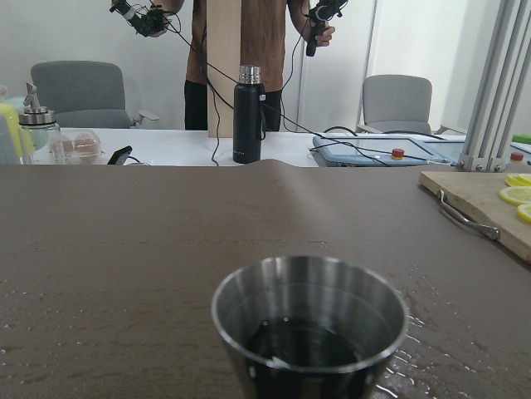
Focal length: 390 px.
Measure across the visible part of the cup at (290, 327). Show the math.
True size: about 9.2 cm
Endpoints: (216, 327), (406, 327)
Size in pixels = 406 - 216 = 190 px
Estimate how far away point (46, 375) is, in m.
0.225
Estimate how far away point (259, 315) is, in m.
0.217
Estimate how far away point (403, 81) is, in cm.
212.1
